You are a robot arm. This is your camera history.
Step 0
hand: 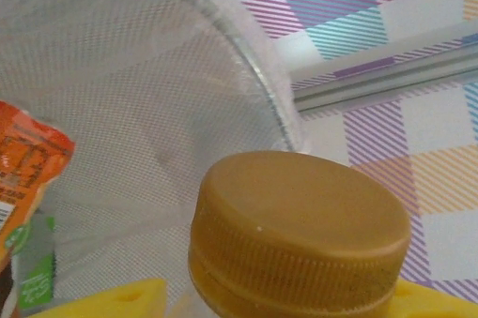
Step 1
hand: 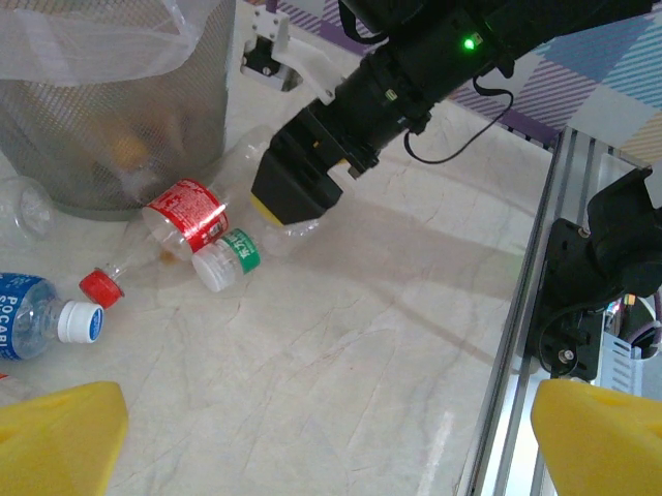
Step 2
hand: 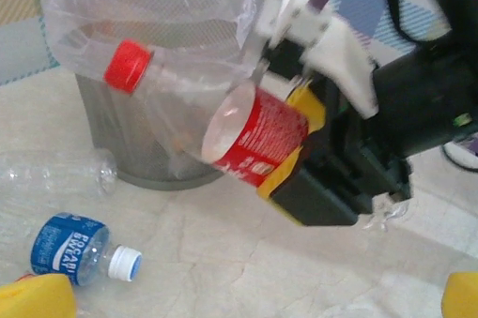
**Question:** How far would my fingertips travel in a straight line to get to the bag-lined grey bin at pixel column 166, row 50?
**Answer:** 0.261 metres

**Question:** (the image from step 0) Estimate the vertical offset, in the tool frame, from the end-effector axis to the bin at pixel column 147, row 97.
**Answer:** 0.003 metres up

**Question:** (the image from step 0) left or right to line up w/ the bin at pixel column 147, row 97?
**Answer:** left

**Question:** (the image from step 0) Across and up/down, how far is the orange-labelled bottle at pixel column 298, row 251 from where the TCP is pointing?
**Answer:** 0.005 metres right, 0.037 metres up

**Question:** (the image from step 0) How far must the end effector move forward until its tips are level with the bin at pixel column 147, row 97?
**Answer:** 0.157 metres

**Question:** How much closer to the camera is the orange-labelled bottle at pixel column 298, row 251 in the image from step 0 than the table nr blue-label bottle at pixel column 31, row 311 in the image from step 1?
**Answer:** 0.236 metres

